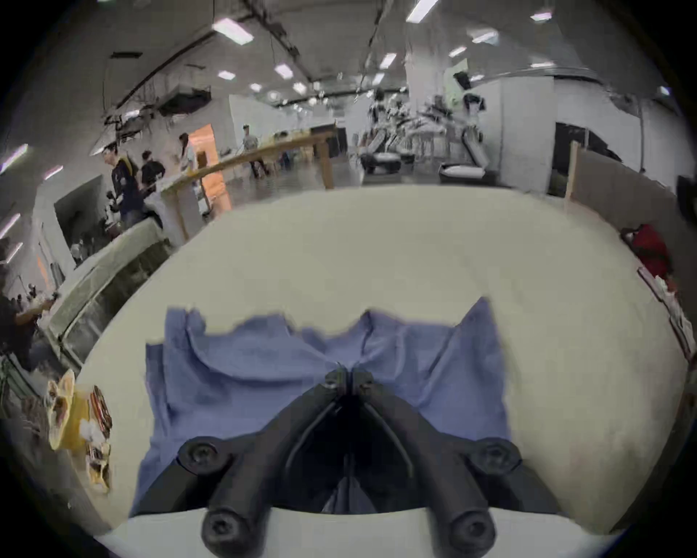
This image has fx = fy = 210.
Under 20 ft from the camera, the spot at [426, 153]?
(A) No
(B) Yes
(B) Yes

How distant is the spot at [225, 148] from the spot at [471, 171]?
(A) 13.5 ft
(B) 35.4 ft
(C) 21.9 ft
(C) 21.9 ft

Tell me which of the spot at [448, 400] and the spot at [250, 185] is more distant from the lens.
(A) the spot at [448, 400]
(B) the spot at [250, 185]
(B) the spot at [250, 185]

How far would I have to move to get from the spot at [448, 400] to the spot at [426, 153] in a straight line?
(A) 14.9 ft
(B) 24.5 ft
(A) 14.9 ft

Work out how far the spot at [485, 399] is from the spot at [345, 218].
(A) 0.8 ft
(B) 1.7 ft
(B) 1.7 ft

